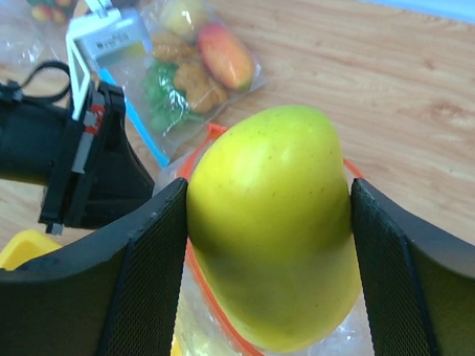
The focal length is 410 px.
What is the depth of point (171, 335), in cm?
11.9
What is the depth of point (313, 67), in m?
0.541
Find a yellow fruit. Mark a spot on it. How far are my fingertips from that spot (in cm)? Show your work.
Where the fingertips would meet: pixel (271, 194), depth ≈ 14.9 cm
Yellow fruit: pixel (269, 203), depth ≈ 11.6 cm
Ahead = object depth - fingertip depth = 11.6 - 14.9 = -3.3 cm
Right of the fingertips ≈ 0.0 cm
Down from the fingertips ≈ -0.2 cm
Distance = √(ahead² + right² + down²) = √((-3.3)² + 0.0² + (-0.2)²) = 3.3 cm
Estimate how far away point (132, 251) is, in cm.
8.7
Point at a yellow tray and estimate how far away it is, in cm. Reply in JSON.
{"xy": [29, 244], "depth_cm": 39.9}
